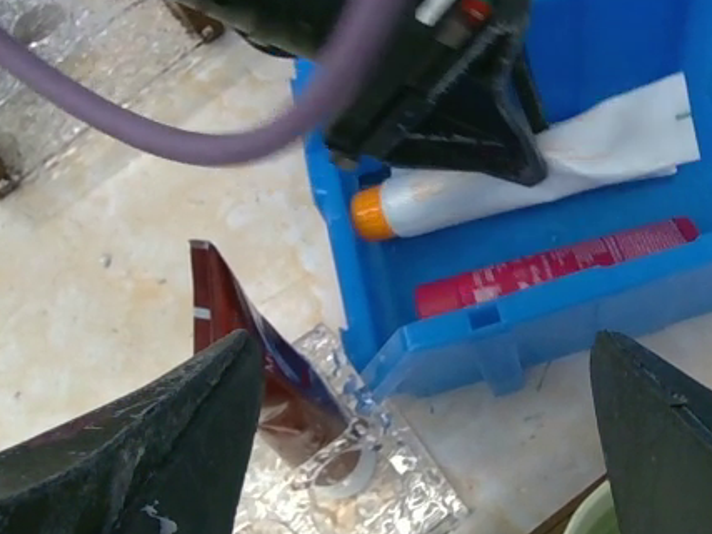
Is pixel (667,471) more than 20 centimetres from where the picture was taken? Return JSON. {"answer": false}
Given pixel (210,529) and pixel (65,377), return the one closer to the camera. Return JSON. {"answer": "pixel (210,529)"}
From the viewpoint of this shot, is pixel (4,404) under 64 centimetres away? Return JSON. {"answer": true}
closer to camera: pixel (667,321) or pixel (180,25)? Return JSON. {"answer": "pixel (667,321)"}
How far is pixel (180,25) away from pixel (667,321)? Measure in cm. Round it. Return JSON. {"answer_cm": 37}
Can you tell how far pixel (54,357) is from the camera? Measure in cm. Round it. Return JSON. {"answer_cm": 44}
